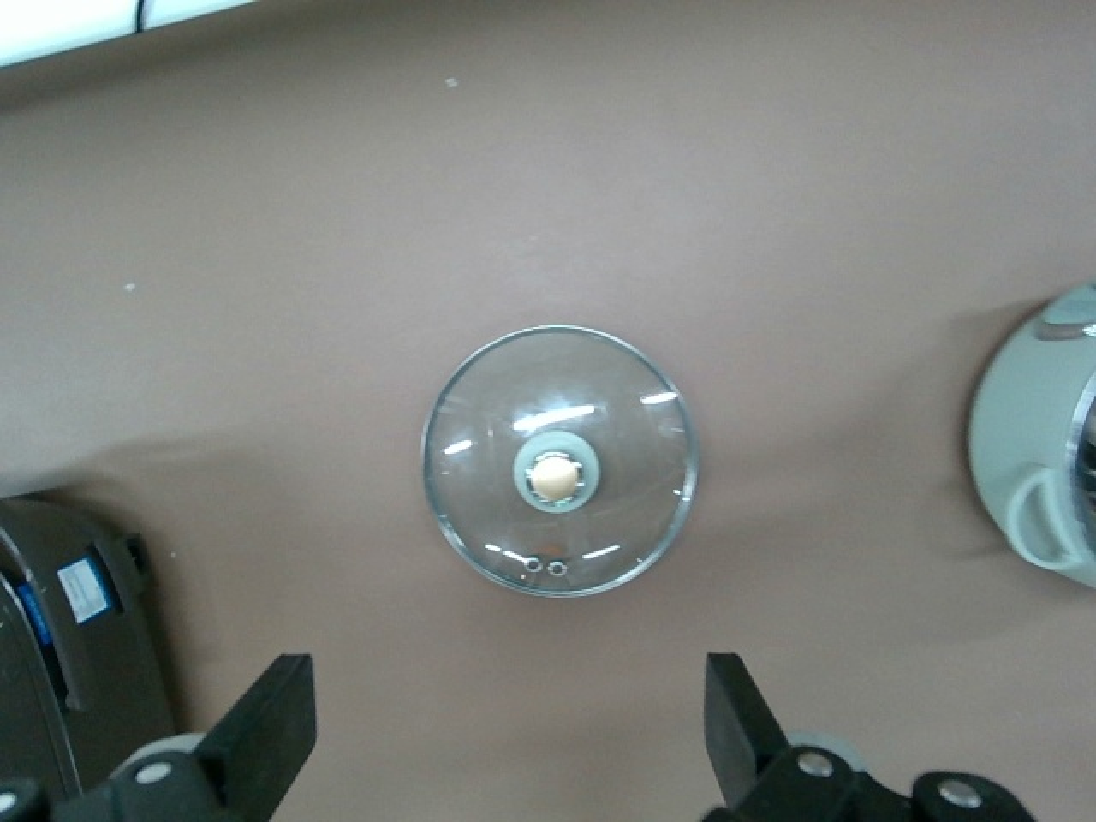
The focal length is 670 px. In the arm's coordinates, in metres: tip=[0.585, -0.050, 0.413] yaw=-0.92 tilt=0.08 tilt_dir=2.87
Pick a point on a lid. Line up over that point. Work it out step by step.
Lid: pixel (560, 440)
Where the gripper would land: (570, 425)
Error right in the picture ~ -0.007 m
Error up in the picture ~ -0.008 m
Picture right, in the arm's axes = (cos(yaw), sin(yaw)) = (cos(-0.92), sin(-0.92)) = (0.606, -0.796)
Picture up, in the arm's axes = (-sin(yaw), cos(yaw)) = (0.796, 0.606)
Move = error right * picture right + error up * picture up = -0.007 * (0.606, -0.796) + (-0.008) * (0.796, 0.606) = (-0.011, 0.001) m
New position = tip + move = (0.585, -0.050) + (-0.011, 0.001) = (0.574, -0.049) m
Length of the move = sqrt((-0.011)**2 + 0.001**2) = 0.011 m
Lined up before the move (within 0.02 m)? 0.011 < 0.02, so yes
